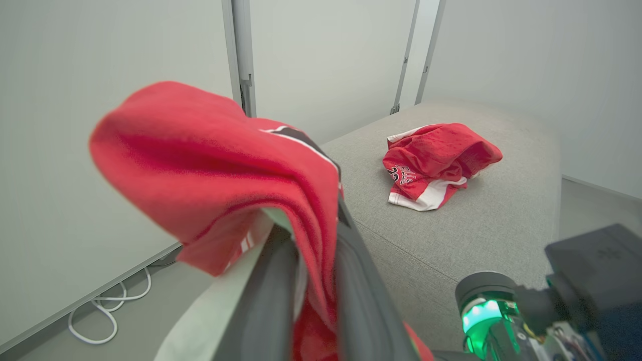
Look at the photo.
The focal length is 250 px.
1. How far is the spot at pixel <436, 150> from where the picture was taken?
about 41.7 cm
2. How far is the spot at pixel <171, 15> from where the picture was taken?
about 48.8 cm
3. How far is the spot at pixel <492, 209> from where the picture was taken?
about 42.7 cm
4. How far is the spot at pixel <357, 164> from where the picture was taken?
about 54.9 cm
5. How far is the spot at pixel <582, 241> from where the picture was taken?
about 8.3 cm
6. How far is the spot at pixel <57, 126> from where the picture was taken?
about 41.2 cm
